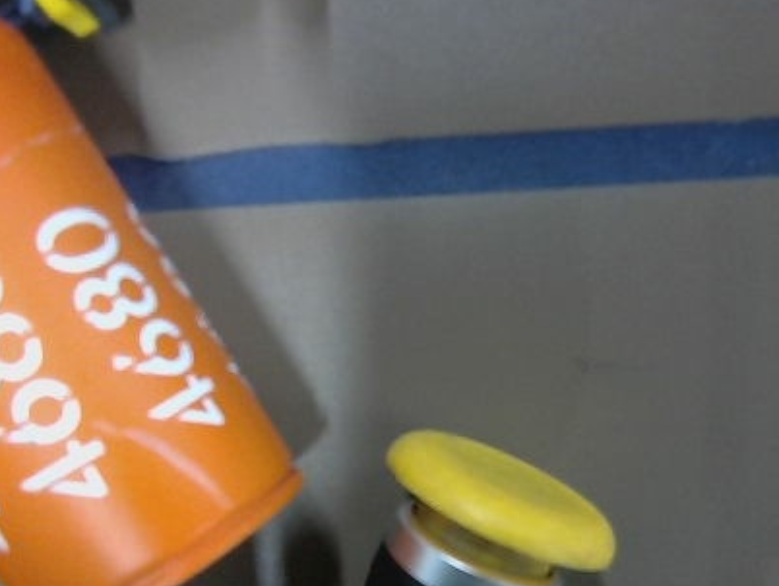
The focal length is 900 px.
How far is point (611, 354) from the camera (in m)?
0.161
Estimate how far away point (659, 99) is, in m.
0.155
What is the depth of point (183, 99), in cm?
15.4
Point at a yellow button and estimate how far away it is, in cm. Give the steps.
Pixel: (475, 484)
Edge pixels: (392, 444), (612, 554)
Size in pixels = √((612 − 392)² + (554 − 444)²) = 246 px
Physical size ≈ 3.8 cm
Distance from the camera = focal length × physical size / size in pixels = 900 × 3.8 / 246 = 13.9 cm
